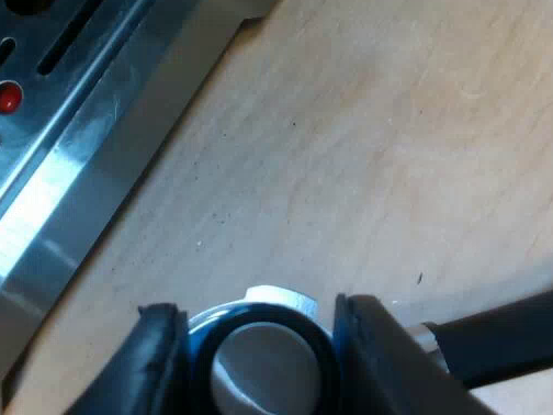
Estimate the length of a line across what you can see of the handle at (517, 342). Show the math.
Actual span ≈ 2.0 cm
Edge pixels: (507, 305), (526, 372)
Apparent span = sqrt((526 - 507)^2 + (372 - 305)^2) = 70 px
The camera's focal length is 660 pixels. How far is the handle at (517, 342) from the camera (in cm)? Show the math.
Distance from the camera = focal length * actual span / apparent span = 660 * 2.0 / 70 = 18.9 cm
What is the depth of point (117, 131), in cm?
21.5
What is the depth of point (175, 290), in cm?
24.6
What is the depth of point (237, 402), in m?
0.10
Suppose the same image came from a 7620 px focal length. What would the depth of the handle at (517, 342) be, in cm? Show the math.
Distance from the camera = focal length * actual span / apparent span = 7620 * 2.0 / 70 = 217.7 cm
